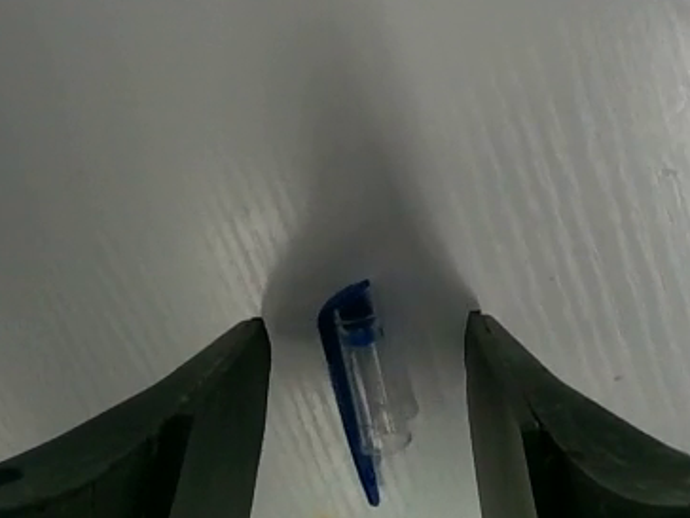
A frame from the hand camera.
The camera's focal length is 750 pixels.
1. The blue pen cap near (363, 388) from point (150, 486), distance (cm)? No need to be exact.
Somewhere around 8 cm.
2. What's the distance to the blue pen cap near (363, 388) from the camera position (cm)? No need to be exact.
16 cm from the camera.
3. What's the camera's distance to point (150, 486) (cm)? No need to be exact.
Its depth is about 8 cm.
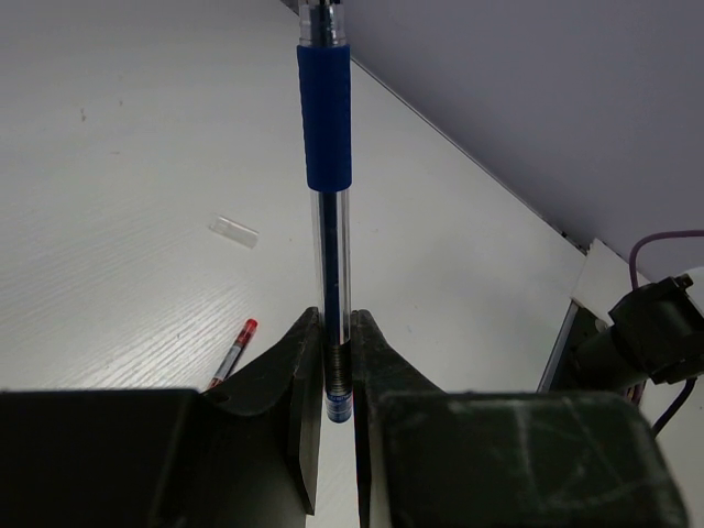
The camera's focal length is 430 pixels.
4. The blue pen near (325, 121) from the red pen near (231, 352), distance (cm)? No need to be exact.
Somewhere around 27 cm.
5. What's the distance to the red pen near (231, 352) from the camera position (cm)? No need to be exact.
33 cm from the camera.
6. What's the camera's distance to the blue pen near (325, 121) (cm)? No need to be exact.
Its depth is about 9 cm.
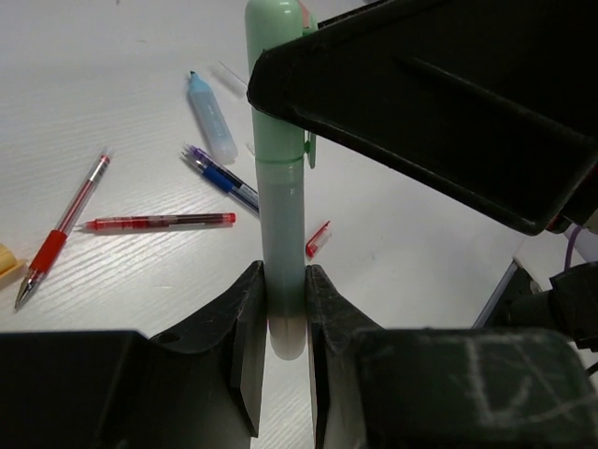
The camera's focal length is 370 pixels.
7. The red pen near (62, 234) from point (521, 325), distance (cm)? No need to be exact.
Somewhere around 48 cm.
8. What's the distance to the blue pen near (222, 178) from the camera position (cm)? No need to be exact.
33 cm from the camera.
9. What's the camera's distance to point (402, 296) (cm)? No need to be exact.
Its depth is about 40 cm.
